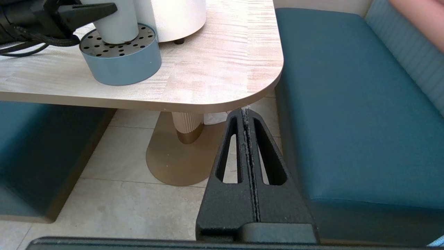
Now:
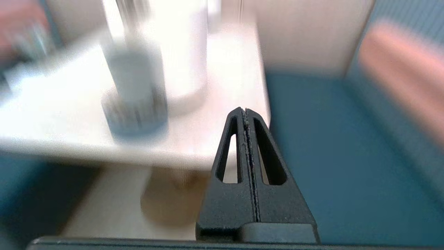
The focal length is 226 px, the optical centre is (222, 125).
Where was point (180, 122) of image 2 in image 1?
[177, 63]
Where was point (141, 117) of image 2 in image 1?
[127, 56]
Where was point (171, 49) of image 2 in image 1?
out of view
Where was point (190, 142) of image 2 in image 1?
[190, 86]
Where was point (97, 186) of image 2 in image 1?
[101, 145]
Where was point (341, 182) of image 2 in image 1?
[357, 132]
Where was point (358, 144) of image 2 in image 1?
[377, 92]
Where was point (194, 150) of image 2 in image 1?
[194, 95]
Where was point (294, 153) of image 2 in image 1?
[306, 103]
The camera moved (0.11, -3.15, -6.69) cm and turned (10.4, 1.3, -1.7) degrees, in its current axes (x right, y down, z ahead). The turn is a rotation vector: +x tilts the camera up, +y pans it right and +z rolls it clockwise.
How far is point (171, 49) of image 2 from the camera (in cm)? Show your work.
Same point in image 1: out of view, so can't triangulate
Depth by eye ≈ 44.6 cm
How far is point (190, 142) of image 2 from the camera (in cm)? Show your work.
Same point in image 1: (190, 86)
Lens distortion: small
Corrected for the turn = (190, 86) rotated by (-10.4, -1.3, 1.7) degrees = (186, 126)
Shift in y = 126 − 142 = -16 px
Pixels from centre = 126 − 125 = 1 px
Depth = (focal length × move down − pixels from centre × move ahead) / shift = (226 × (-3.15) − 1 × (-6.69)) / (-16) = (-711.9 − (-6.69)) / (-16) = -705.21 / (-16) = 44.1 cm
